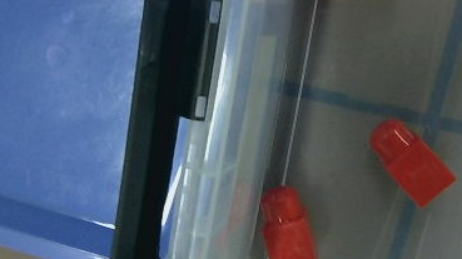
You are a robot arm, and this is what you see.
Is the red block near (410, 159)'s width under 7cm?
Yep
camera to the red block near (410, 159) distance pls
Roughly 37.0cm
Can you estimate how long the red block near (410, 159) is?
Roughly 5.8cm
